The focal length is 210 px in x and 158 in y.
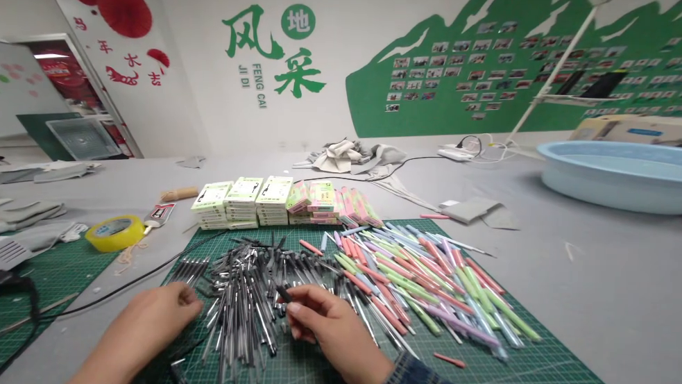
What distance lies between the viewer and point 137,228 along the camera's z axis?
465 mm

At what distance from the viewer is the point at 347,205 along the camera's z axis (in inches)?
23.38

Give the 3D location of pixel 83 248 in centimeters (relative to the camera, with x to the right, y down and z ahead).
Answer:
(-65.7, 19.6, 43.1)

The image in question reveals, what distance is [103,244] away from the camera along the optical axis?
416 millimetres

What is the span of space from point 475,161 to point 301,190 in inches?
33.91

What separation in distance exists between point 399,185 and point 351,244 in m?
0.410

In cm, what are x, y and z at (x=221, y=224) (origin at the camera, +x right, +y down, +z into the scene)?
(-31.0, 11.2, 51.2)

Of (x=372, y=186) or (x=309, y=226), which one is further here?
(x=372, y=186)

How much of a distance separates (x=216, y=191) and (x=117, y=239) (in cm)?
28.1

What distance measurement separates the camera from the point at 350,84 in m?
2.764

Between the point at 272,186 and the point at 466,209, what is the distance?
1.750 feet

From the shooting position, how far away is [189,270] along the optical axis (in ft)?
1.274

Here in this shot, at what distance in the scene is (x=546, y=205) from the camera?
0.731 metres

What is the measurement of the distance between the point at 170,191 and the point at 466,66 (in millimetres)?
3604

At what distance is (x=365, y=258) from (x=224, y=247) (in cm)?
31.8

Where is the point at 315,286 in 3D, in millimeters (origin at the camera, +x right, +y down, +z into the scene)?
(-36, 165, 290)

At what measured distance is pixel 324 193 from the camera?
22.32 inches

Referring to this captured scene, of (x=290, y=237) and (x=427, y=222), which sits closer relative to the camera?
(x=290, y=237)

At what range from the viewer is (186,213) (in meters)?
0.588

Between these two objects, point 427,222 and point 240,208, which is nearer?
point 240,208

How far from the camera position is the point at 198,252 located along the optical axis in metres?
0.442
